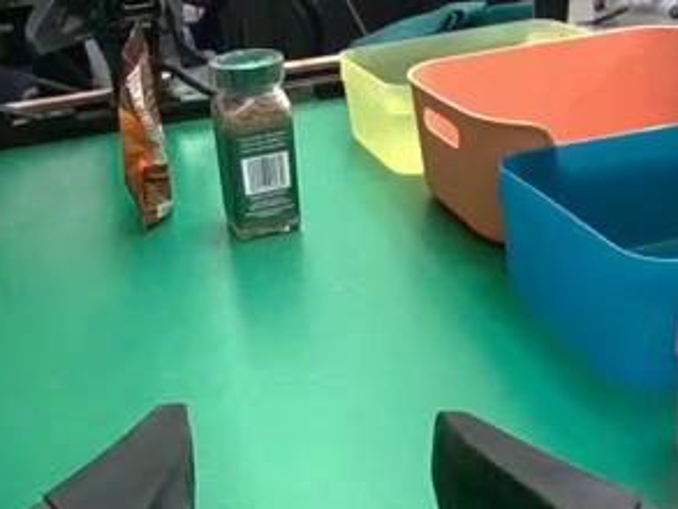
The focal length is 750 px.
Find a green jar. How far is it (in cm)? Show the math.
Location: (248, 105)
Edges: (245, 49), (265, 233)
Size in the image = sqrt((265 - 245)^2 + (233 - 49)^2) = 185 px
Real size: about 11.0 cm
Depth = focal length * real size / size in the image = 750 * 11.0 / 185 = 44.6 cm
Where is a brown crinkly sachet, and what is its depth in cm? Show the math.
Location: (139, 130)
Edges: (128, 39), (155, 225)
Size in the image = sqrt((155 - 128)^2 + (225 - 39)^2) = 188 px
Real size: about 12.0 cm
Depth = focal length * real size / size in the image = 750 * 12.0 / 188 = 47.9 cm
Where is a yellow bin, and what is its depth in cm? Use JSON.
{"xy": [387, 109], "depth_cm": 52.0}
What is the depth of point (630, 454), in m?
0.28
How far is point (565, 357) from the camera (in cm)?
33.6
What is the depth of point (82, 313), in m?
0.42
